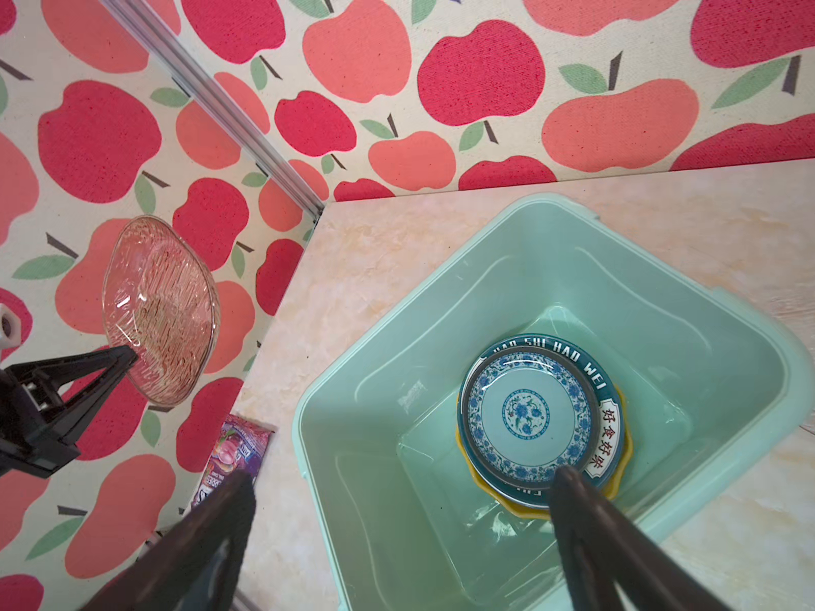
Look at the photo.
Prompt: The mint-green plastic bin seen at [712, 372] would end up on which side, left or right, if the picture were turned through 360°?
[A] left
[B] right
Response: B

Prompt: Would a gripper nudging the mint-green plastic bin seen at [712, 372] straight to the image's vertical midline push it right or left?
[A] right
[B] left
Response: B

